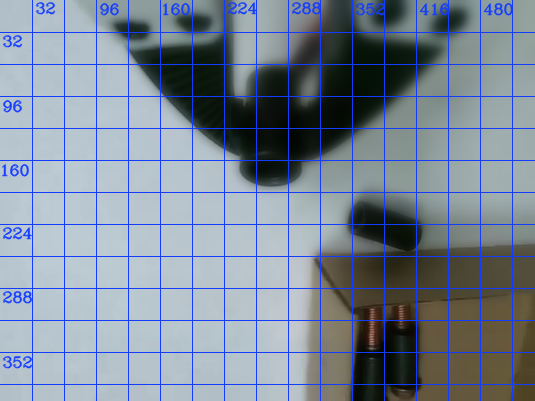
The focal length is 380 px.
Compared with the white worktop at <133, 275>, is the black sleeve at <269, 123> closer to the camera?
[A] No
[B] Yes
B
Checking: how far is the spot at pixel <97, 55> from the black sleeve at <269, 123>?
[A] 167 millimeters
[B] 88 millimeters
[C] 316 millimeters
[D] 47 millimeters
B
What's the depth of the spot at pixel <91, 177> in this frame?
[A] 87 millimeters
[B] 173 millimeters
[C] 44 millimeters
B
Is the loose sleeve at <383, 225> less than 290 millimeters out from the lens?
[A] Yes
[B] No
A
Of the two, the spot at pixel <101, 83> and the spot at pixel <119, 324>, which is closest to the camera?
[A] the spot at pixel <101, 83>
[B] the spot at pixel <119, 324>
A
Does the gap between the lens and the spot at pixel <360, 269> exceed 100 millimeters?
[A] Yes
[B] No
A
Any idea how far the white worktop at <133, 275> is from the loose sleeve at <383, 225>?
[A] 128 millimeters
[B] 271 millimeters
A
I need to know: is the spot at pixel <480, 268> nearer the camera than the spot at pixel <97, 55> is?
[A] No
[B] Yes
A
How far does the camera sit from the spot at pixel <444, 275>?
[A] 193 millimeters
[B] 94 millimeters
A
